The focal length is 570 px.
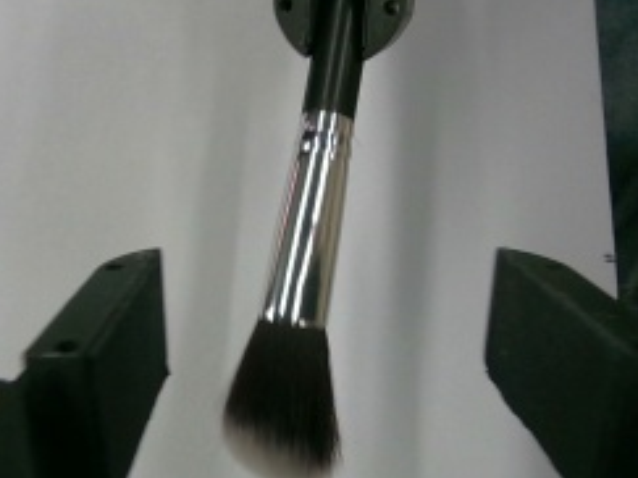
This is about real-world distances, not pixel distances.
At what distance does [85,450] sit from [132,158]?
167mm

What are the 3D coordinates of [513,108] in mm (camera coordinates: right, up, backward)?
(70, 47, -213)

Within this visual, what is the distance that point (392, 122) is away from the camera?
215mm

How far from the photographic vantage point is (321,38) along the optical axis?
12.8 cm

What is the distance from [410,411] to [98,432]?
0.14m

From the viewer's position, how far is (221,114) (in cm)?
22.1

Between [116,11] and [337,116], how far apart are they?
15.4 cm

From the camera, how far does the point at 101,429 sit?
0.229 ft

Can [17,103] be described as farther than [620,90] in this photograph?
No

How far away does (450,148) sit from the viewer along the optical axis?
211mm

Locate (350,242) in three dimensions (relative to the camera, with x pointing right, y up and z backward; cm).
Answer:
(1.1, -0.2, -20.6)

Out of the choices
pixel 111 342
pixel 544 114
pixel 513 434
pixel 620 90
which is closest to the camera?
pixel 111 342

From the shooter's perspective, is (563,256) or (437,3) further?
(437,3)

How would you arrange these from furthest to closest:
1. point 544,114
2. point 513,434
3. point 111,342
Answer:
point 544,114
point 513,434
point 111,342

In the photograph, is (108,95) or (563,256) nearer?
(563,256)

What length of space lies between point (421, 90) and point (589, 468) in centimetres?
16.5

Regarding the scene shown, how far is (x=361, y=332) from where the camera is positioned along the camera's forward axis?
0.650ft

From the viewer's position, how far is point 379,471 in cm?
18.7

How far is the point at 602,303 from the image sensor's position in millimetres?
82

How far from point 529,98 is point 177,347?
15.6 cm

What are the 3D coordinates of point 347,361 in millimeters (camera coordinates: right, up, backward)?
(10, -42, -196)

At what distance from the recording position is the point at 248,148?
8.55 inches
